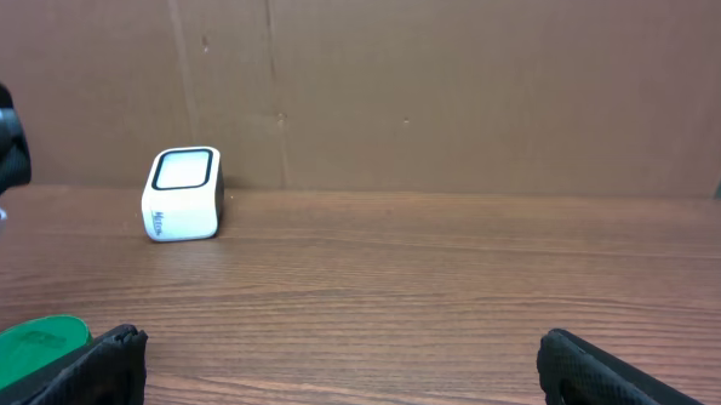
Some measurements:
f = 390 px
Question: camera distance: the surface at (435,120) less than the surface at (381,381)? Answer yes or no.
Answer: no

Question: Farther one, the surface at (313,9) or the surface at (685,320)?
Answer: the surface at (313,9)

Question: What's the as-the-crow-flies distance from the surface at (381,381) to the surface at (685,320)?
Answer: about 28.9 cm

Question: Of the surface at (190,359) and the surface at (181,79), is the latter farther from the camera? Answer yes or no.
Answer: yes

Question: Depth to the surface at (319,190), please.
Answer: about 64.1 cm

